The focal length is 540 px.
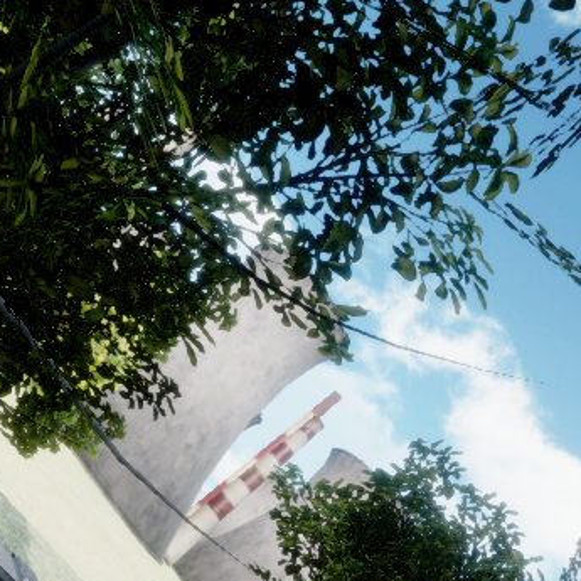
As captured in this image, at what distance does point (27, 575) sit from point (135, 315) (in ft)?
8.29

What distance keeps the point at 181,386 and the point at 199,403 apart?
368 cm

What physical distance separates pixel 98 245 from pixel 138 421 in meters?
70.2

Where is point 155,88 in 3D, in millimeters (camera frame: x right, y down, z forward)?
(-523, -767, 2058)

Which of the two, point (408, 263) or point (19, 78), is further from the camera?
point (408, 263)

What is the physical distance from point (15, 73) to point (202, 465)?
262 feet

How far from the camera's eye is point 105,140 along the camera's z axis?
381 cm

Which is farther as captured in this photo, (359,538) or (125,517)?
(125,517)

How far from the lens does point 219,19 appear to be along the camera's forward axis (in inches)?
201

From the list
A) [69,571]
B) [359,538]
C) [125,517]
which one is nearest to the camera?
[359,538]

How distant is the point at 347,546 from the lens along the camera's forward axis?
10.6m

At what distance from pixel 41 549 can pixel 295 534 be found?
13502 millimetres

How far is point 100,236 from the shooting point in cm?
513

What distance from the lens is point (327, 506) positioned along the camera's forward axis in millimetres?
11211

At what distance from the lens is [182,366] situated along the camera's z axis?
251ft

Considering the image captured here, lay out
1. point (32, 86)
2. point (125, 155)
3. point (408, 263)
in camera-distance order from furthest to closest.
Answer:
point (125, 155) → point (32, 86) → point (408, 263)

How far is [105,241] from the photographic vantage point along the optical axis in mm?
4403

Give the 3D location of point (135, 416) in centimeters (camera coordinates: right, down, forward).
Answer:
(-2084, 1691, 6982)

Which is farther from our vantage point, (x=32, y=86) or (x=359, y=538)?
(x=359, y=538)

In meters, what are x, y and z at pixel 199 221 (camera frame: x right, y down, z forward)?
(-0.56, -0.41, 3.22)

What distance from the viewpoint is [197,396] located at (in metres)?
76.1

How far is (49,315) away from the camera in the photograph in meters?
3.65

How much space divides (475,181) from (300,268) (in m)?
1.92
